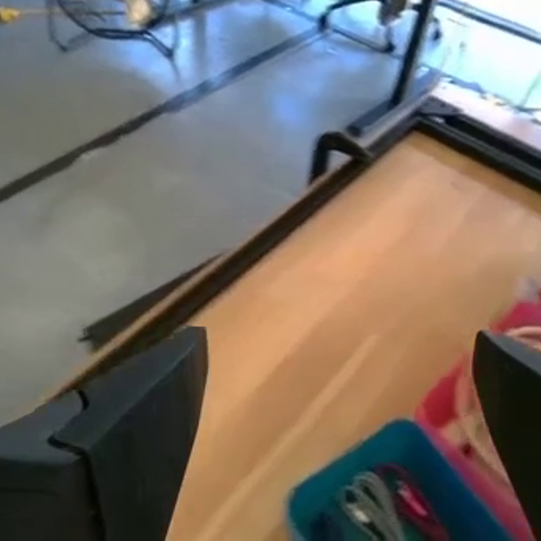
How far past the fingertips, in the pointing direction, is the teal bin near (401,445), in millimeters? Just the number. 244
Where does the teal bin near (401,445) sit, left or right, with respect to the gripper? right
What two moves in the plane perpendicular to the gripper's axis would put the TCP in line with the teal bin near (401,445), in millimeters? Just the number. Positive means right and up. (78, -227)
